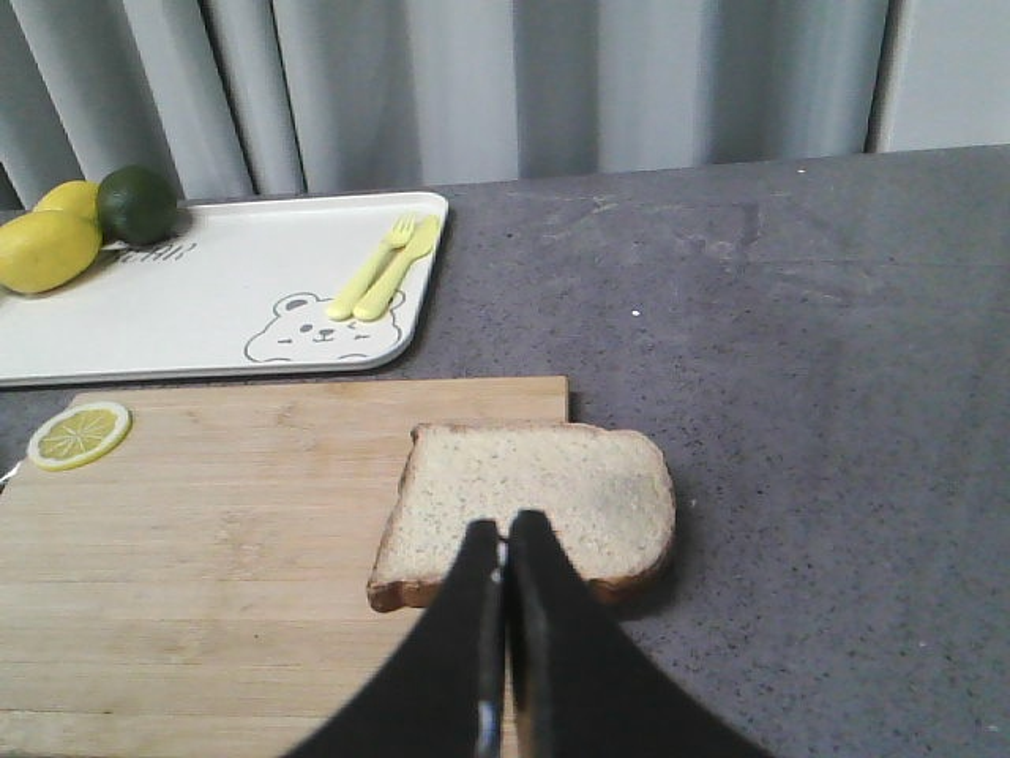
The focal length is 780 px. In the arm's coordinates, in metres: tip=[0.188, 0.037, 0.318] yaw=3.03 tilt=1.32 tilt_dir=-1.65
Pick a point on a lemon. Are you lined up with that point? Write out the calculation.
Lemon: pixel (79, 435)
Where the gripper would land, going straight down: below the picture
Error right in the picture ≈ -0.285 m
Error up in the picture ≈ 0.284 m
Picture right, in the arm's axes = (cos(yaw), sin(yaw)) = (cos(3.03), sin(3.03)) = (-0.994, 0.111)
Picture up, in the arm's axes = (-sin(yaw), cos(yaw)) = (-0.111, -0.994)
Move = error right × picture right + error up × picture up = -0.285 × (-0.994, 0.111) + 0.284 × (-0.111, -0.994) = (0.252, -0.314) m
Target = tip + move = (0.188, 0.037) + (0.252, -0.314) = (0.440, -0.277) m
Length of the move = √(0.252² + (-0.314)²) = 0.403 m
Lined up (within 0.02 m)? 0.403 ≥ 0.02, so no
